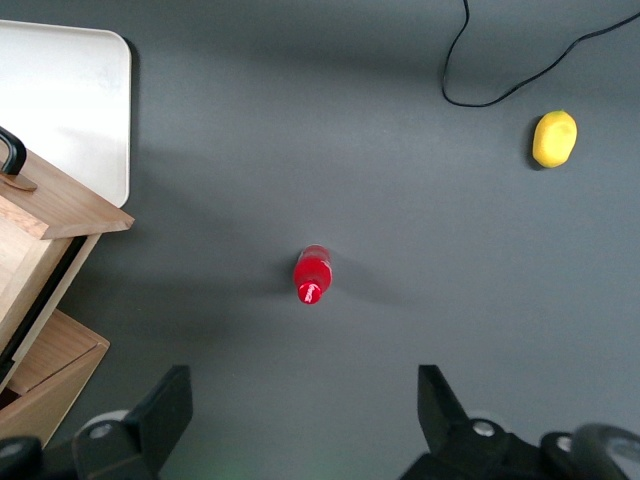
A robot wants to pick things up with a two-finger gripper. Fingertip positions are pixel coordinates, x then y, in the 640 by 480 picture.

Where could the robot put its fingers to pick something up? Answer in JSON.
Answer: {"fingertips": [[289, 278], [335, 284]]}

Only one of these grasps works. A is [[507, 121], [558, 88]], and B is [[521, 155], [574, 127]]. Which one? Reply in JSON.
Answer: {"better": "B", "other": "misses"}

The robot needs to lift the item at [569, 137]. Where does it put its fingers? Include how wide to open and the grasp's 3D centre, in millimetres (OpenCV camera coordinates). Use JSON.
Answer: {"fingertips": [[519, 135], [574, 149]], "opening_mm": 89, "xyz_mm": [340, -150, 586]}

